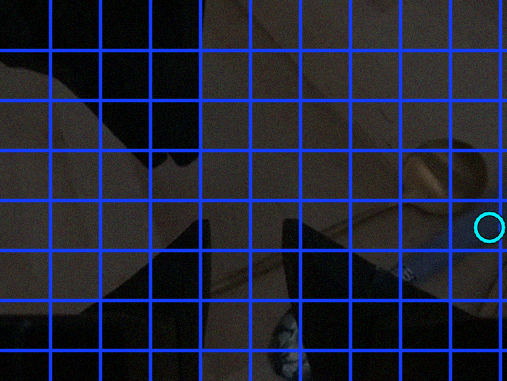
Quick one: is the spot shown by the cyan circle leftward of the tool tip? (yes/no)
no
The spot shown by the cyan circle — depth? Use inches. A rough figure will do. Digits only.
7
